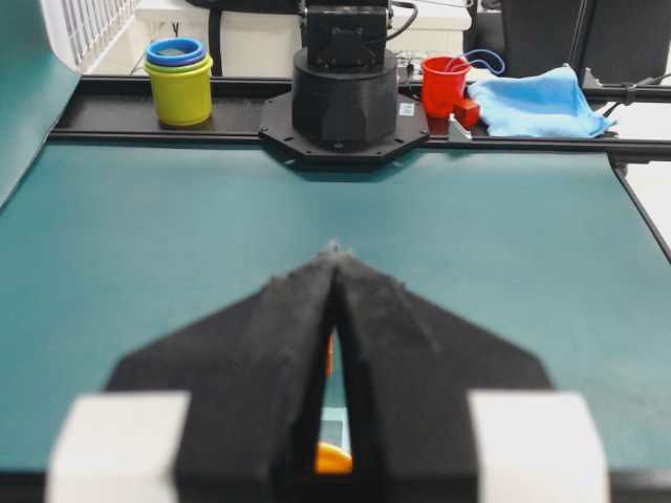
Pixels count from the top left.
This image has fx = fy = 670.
<question>Need to know how long the red cup is before moving on.</question>
<answer>From one end to the other, the red cup is roughly 77 millimeters.</answer>
<question>For my lab report, what is the width of the red cup?</question>
<answer>Edge to edge, the red cup spans 51 millimeters.</answer>
<question>Estimate the camera's range to the red cup.</question>
<answer>The red cup appears at a camera distance of 806 millimeters.</answer>
<question>the depth at the blue cloth?</question>
<answer>Measured from the camera, the blue cloth is 833 millimeters away.</answer>
<question>Between the blue cloth at (546, 105) and the red cup at (444, 88), how far is it?</question>
<answer>The distance of the red cup at (444, 88) from the blue cloth at (546, 105) is about 137 millimeters.</answer>
